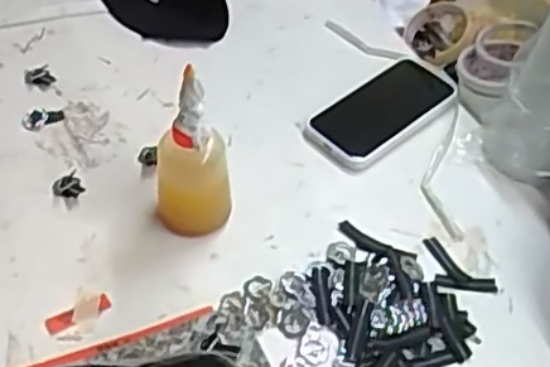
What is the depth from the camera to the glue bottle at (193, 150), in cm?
65.2
